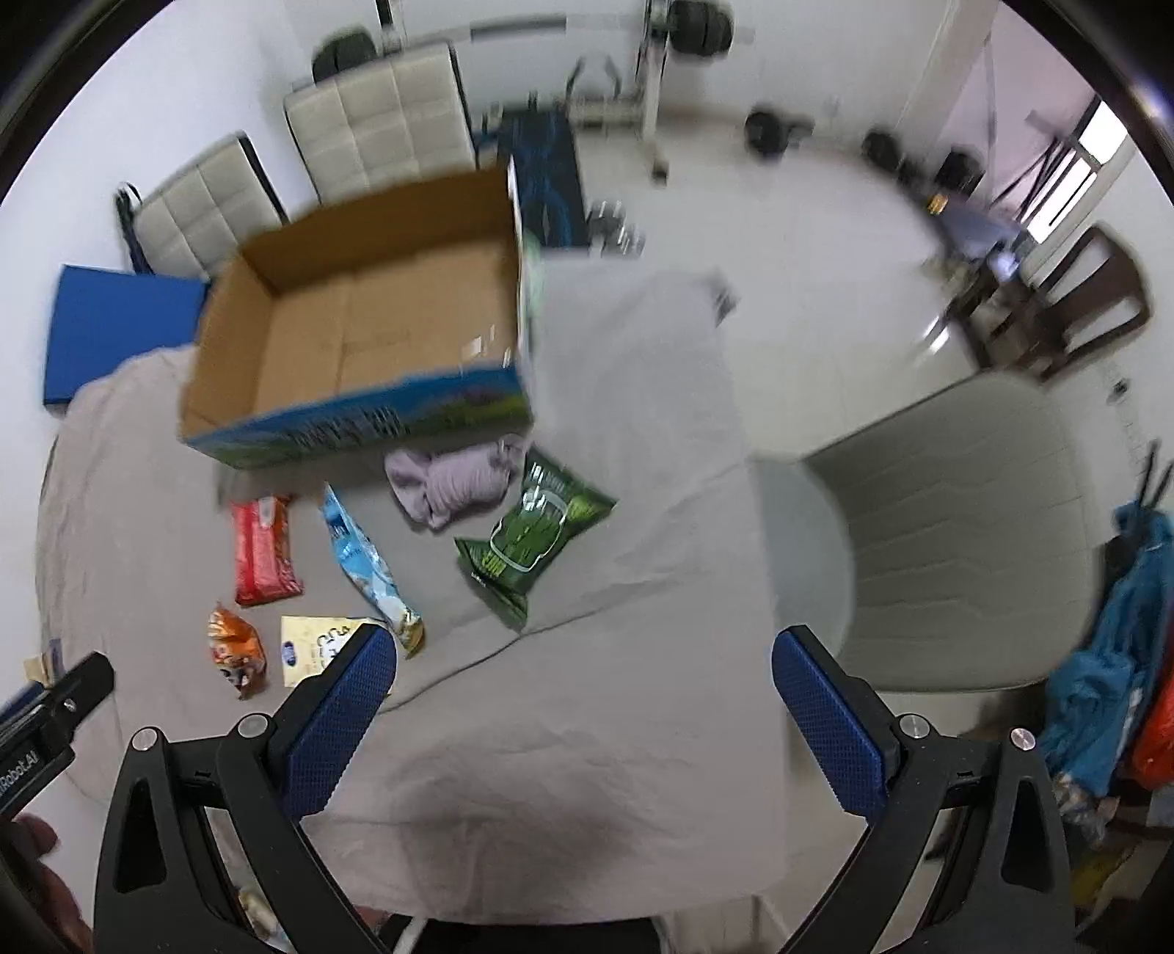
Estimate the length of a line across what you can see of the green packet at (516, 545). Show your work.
True size ≈ 12.3 cm
Edge pixels: (479, 595), (572, 474)
Size in the image = √((572 - 479)² + (595 - 474)²) = 153 px
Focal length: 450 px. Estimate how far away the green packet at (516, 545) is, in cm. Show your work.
Distance from the camera = focal length × true size / size in the image = 450 × 12.3 / 153 = 36.2 cm
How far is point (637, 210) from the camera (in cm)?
136.8
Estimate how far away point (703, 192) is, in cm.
140.8
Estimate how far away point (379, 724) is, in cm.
31.9
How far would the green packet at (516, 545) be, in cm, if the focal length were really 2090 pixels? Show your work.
Distance from the camera = focal length × true size / size in the image = 2090 × 12.3 / 153 = 168.0 cm
